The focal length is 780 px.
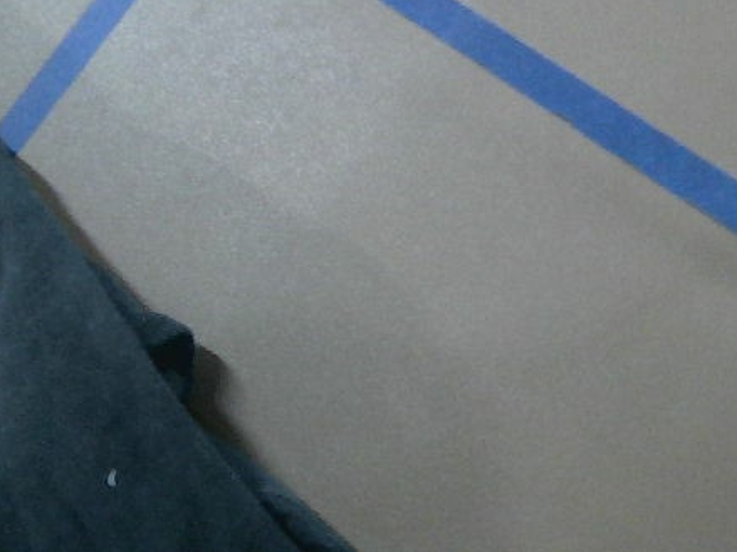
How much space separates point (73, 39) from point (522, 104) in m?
0.12

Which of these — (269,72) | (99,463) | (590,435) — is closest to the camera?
(99,463)

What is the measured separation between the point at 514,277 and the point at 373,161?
0.138ft

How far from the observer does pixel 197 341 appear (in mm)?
181

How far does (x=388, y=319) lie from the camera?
0.576ft

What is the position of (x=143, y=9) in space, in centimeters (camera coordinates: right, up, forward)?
(-5.8, 6.9, 19.9)

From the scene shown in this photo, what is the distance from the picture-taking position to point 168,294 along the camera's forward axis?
184 millimetres

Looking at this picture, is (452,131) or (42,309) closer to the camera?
(42,309)

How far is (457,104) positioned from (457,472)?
83mm

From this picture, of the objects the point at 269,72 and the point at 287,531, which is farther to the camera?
the point at 269,72

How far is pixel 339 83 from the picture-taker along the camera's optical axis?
0.19 metres

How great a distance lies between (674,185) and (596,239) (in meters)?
0.02

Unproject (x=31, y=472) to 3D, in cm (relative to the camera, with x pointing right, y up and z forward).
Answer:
(-6.5, -3.8, 14.3)

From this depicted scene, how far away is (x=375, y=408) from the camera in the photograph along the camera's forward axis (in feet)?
0.56

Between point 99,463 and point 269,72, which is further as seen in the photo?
point 269,72

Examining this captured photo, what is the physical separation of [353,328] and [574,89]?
0.07 metres

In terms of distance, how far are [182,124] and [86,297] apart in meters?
0.06

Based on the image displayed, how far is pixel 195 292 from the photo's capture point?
18.3 centimetres

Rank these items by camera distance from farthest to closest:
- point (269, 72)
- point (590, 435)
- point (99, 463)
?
point (269, 72) → point (590, 435) → point (99, 463)

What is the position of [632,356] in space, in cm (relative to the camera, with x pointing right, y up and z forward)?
(5.5, -1.7, 16.7)

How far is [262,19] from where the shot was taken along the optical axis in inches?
7.62

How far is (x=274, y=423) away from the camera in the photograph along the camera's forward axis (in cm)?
17.5

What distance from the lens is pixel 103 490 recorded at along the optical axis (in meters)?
0.14
